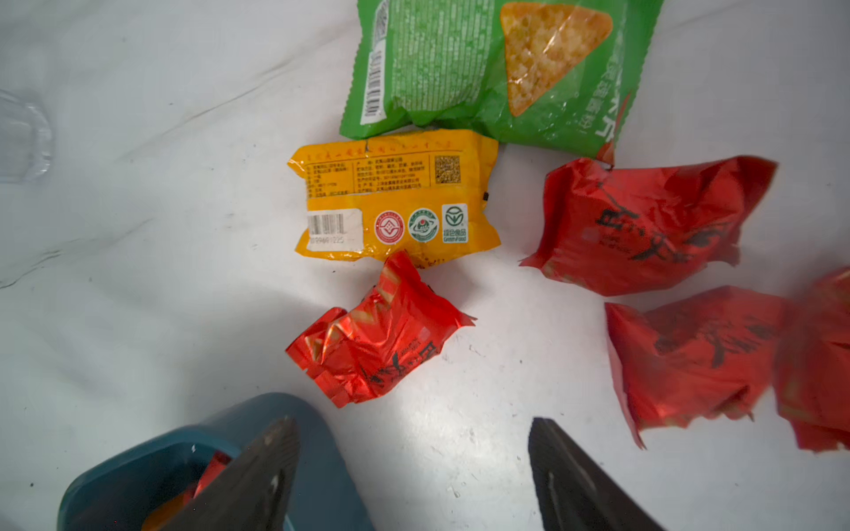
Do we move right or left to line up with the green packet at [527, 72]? Right
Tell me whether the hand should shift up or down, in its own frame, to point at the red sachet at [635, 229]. Up
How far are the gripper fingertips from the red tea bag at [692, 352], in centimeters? 9.9 centimeters
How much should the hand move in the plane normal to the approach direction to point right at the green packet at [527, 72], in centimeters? 4.5 centimeters right, 10.0 centimeters up
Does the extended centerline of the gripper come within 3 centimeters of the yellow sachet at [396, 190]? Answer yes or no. No
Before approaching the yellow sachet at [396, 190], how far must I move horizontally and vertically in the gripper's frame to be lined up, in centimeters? 1.1 centimeters left, 5.4 centimeters up
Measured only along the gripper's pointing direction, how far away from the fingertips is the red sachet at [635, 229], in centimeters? 4.1 centimeters
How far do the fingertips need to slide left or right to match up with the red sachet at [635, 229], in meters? 0.079 meters right
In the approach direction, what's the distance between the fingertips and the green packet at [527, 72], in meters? 0.085 meters
